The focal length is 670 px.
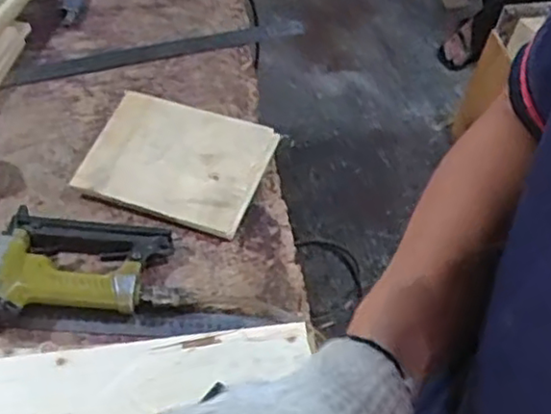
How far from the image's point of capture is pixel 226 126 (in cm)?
83.2

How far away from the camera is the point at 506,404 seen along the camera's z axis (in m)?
0.32

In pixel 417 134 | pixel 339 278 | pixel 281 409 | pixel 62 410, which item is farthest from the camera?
pixel 417 134

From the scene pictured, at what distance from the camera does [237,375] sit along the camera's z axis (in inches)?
24.75

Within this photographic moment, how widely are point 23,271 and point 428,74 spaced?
1495 mm

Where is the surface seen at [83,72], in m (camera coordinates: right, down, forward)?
(-0.264, -0.184, 0.907)

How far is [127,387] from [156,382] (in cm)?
2.7

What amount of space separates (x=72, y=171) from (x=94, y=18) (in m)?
0.29

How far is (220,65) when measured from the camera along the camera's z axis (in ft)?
3.01

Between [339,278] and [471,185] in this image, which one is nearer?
[471,185]

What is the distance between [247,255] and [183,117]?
206 mm

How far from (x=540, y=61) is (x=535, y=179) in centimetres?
10.0

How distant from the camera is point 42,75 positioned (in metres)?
0.90

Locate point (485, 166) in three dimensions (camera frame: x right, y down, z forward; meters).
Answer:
(0.121, -0.023, 0.399)

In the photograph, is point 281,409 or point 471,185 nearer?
point 281,409

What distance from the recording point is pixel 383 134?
1835 mm

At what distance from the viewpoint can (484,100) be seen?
160.3cm

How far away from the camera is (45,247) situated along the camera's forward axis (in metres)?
0.71

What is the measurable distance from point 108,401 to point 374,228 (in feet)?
3.94

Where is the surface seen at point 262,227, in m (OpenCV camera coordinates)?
(-0.016, 0.024, 0.774)

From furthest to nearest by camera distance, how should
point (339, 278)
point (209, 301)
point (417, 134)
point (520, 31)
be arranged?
point (417, 134) → point (339, 278) → point (520, 31) → point (209, 301)

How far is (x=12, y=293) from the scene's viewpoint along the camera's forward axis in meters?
0.67

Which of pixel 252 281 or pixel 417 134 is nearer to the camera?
pixel 252 281
